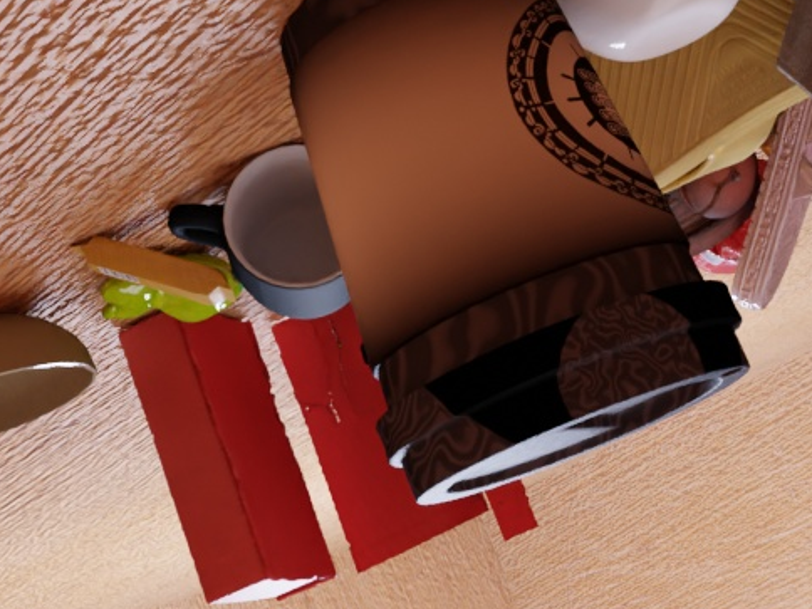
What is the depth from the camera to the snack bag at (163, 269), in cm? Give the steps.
Edges: (74, 245), (232, 293)
Real size across the line of sight ≈ 9.6 cm
Size in the image = √((232 − 74)² + (293 − 245)²) = 165 px
Focal length ≈ 1540 px
Depth = focal length × real size ÷ size in the image = 1540 × 9.6 ÷ 165 = 89.6 cm
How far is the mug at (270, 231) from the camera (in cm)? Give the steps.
Edges: (270, 149), (320, 318)
Real size across the line of sight ≈ 10.3 cm
Size in the image = √((320 − 270)² + (318 − 149)²) = 176 px
Depth = focal length × real size ÷ size in the image = 1540 × 10.3 ÷ 176 = 90.1 cm
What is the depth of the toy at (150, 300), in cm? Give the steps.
Edges: (101, 306), (243, 288)
Real size across the line of sight ≈ 9.2 cm
Size in the image = √((243 − 101)² + (306 − 288)²) = 143 px
Depth = focal length × real size ÷ size in the image = 1540 × 9.2 ÷ 143 = 99.1 cm
